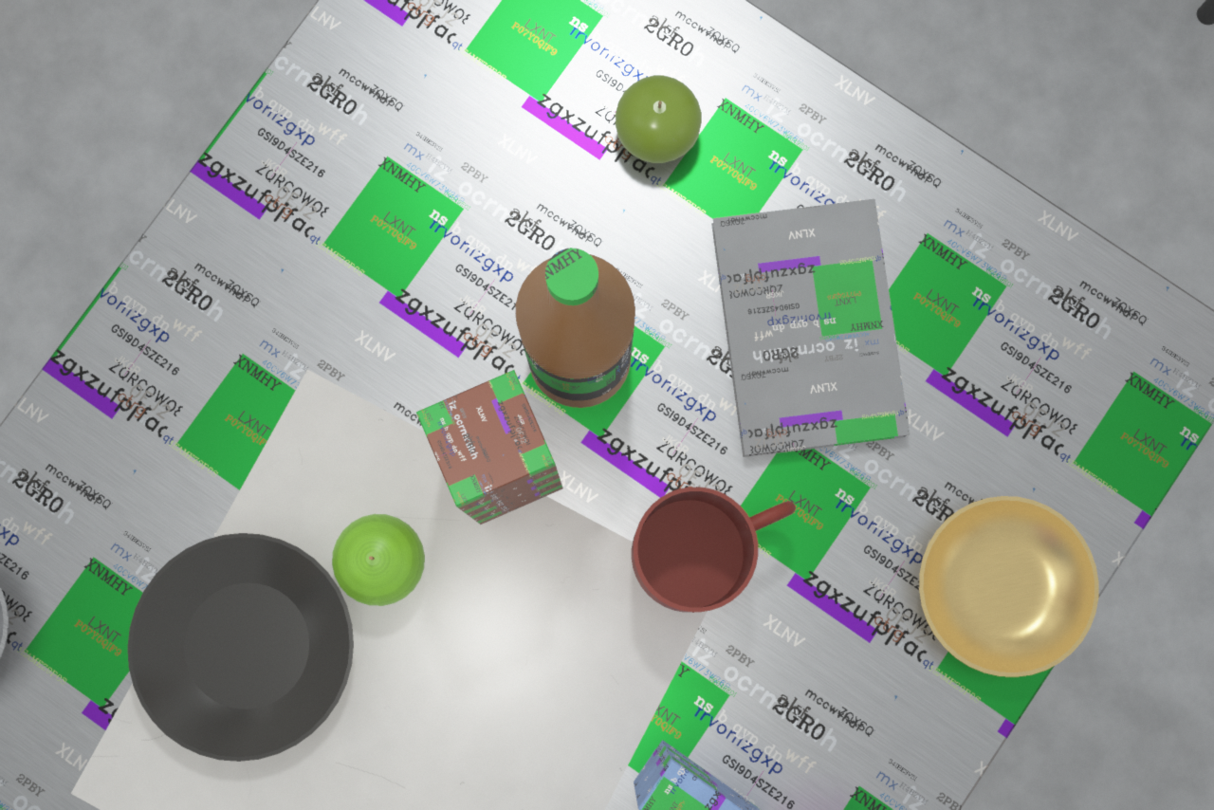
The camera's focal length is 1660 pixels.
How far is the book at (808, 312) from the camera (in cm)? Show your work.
True size ≈ 17.7 cm
Opposite edges: (794, 209), (826, 446)
Apparent size = √((826 − 794)² + (446 − 209)²) = 239 px
Depth = focal length × true size / apparent size = 1660 × 17.7 / 239 = 122.9 cm
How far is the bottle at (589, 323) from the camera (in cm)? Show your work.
True size ≈ 7.3 cm
Opposite edges: (523, 344), (635, 310)
Apparent size = √((635 − 523)² + (344 − 310)²) = 117 px
Depth = focal length × true size / apparent size = 1660 × 7.3 / 117 = 103.6 cm
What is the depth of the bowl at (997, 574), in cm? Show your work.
True size ≈ 12.8 cm
Opposite edges: (944, 521), (1073, 650)
Apparent size = √((1073 − 944)² + (650 − 521)²) = 182 px
Depth = focal length × true size / apparent size = 1660 × 12.8 / 182 = 116.7 cm
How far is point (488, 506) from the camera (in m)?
1.107
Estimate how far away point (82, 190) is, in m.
2.074
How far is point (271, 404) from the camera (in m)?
1.227
